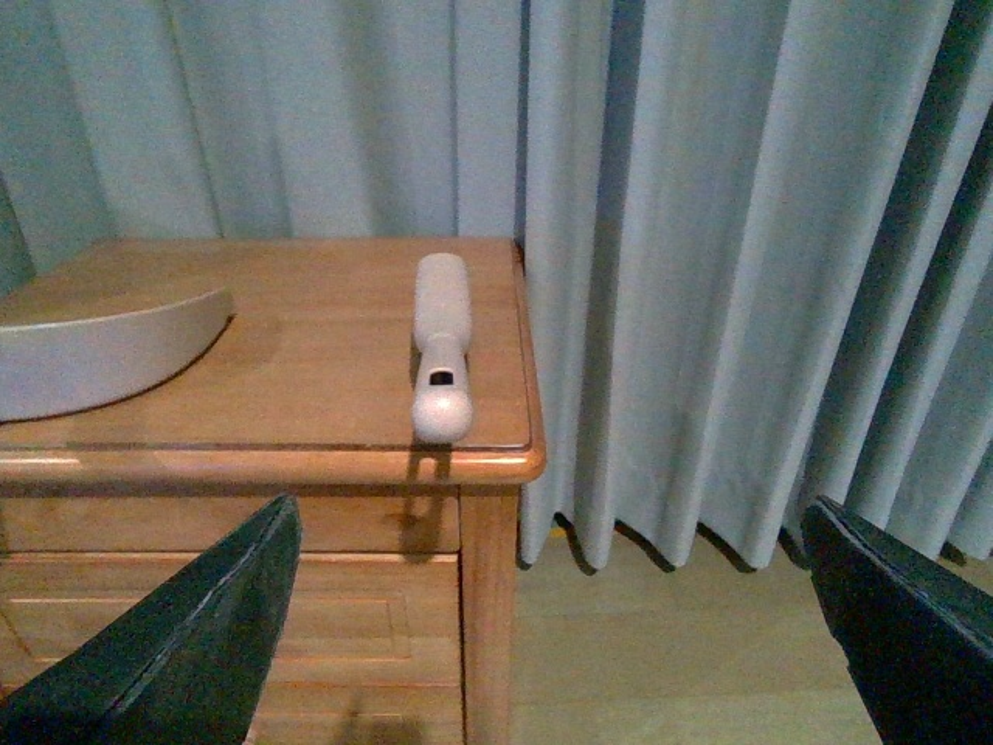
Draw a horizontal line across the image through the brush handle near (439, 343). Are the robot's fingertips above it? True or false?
false
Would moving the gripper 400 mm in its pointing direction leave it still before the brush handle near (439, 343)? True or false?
false
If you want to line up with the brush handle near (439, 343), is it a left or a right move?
left
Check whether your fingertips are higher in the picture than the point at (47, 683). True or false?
true
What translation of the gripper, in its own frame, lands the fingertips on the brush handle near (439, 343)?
left 39 mm / down 81 mm / forward 222 mm
